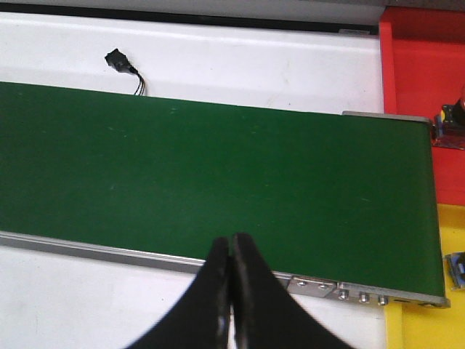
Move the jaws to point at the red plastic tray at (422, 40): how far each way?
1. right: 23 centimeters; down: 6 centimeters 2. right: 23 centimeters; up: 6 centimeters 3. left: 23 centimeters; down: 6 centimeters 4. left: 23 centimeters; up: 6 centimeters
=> 2.
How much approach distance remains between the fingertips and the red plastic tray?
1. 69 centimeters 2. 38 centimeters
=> 2.
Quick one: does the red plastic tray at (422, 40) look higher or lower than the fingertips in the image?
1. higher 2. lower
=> 1.
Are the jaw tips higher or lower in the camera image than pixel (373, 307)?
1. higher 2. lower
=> 1.
